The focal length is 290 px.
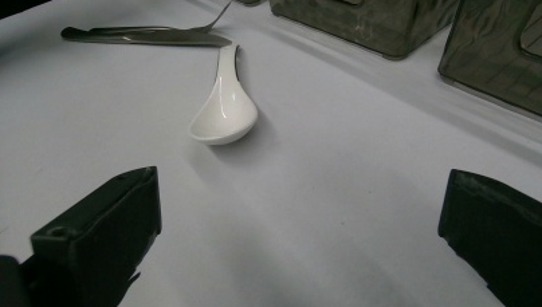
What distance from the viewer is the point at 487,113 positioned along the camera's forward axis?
0.541 feet

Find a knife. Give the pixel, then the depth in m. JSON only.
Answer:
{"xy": [144, 35], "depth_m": 0.298}

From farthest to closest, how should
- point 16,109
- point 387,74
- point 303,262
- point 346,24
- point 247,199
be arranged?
1. point 16,109
2. point 346,24
3. point 387,74
4. point 247,199
5. point 303,262

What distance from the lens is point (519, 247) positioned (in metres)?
0.063

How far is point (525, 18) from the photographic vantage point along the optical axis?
0.136 m

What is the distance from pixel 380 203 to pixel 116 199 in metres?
0.118

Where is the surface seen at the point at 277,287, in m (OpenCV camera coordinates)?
(0.003, 0.057, 0.124)

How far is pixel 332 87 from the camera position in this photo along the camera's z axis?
202 mm

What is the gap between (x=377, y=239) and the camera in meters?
0.130

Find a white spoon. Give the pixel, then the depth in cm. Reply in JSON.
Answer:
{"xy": [224, 110], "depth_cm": 19.3}

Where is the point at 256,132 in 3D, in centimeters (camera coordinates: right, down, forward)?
(-0.9, -1.4, 18.7)

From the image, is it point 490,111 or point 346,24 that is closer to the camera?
point 490,111

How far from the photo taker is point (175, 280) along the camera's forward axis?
133mm

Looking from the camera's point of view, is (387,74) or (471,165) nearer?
(471,165)

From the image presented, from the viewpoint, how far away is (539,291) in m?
0.061

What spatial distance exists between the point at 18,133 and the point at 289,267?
248 mm

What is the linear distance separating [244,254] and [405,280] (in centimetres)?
6.9

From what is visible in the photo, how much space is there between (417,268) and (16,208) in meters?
0.229

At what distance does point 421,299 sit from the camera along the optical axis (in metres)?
0.112
